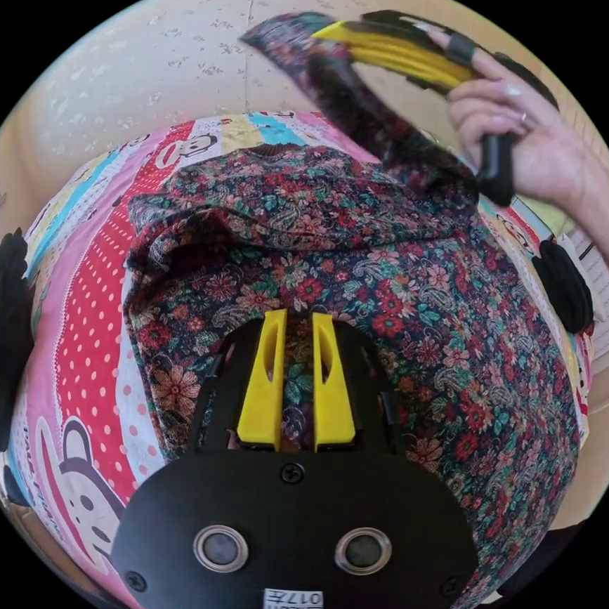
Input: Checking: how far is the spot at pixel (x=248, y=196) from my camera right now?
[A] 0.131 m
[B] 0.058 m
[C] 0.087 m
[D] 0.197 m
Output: D
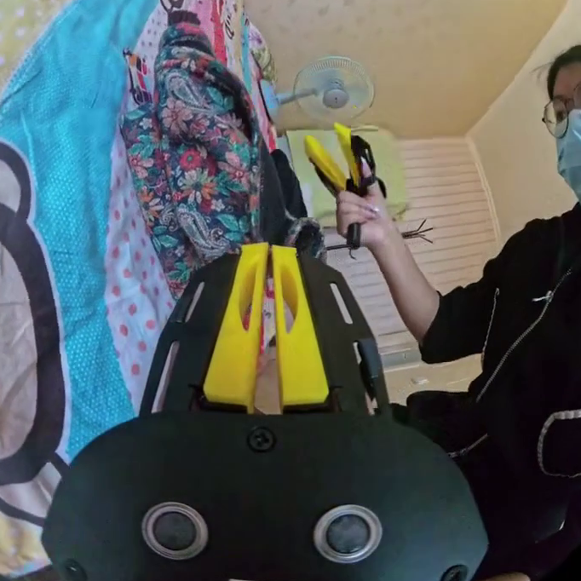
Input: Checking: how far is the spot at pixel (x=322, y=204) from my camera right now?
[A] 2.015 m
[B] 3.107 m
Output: A
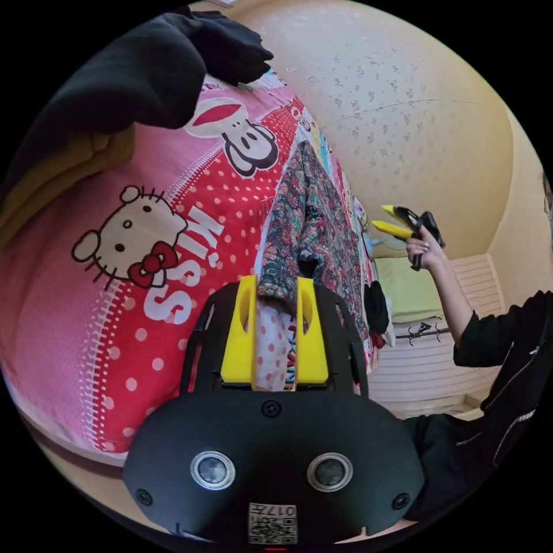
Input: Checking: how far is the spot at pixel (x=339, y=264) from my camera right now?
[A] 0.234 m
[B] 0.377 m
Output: B
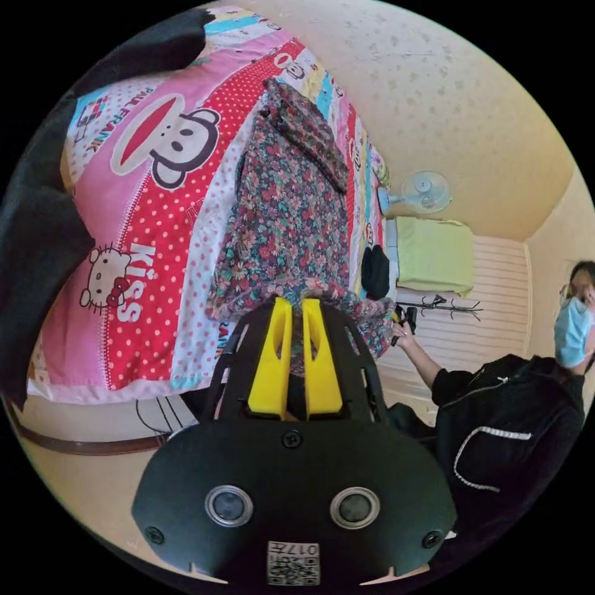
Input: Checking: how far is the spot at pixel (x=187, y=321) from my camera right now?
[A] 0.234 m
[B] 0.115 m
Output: A
